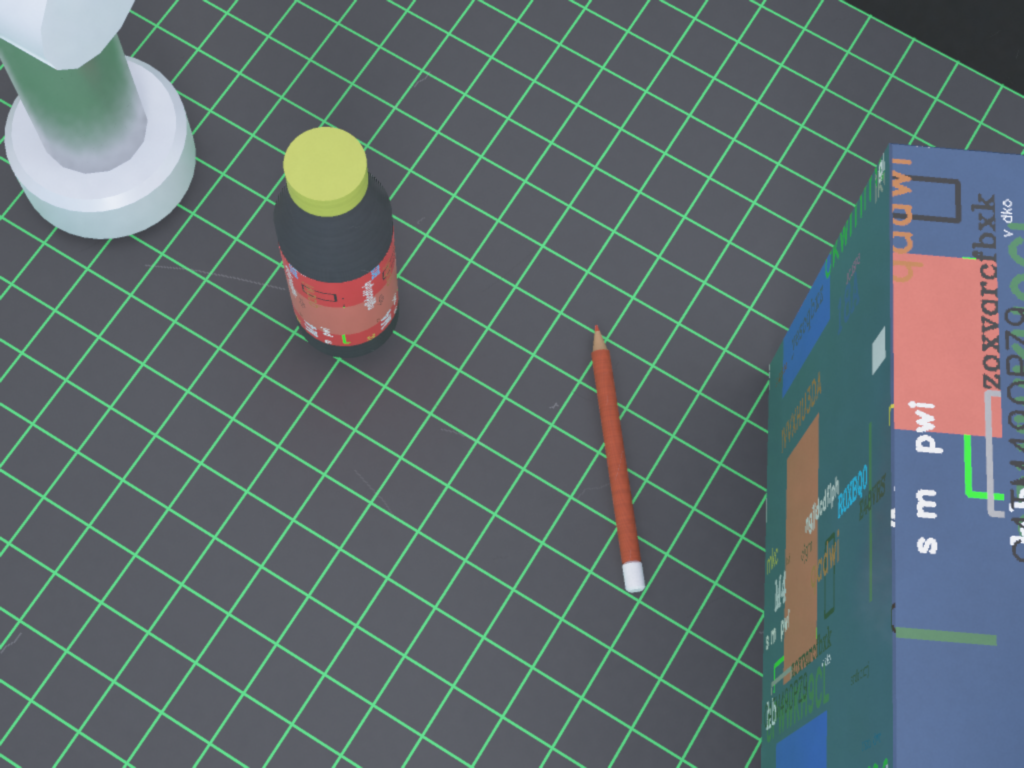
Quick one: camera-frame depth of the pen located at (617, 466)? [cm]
68.2
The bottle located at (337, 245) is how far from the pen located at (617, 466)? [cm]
16.2
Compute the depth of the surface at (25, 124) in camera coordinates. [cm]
69.7
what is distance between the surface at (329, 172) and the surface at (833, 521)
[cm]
21.8
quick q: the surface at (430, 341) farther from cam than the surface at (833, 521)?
Yes.
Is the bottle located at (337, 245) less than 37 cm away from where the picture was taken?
No.
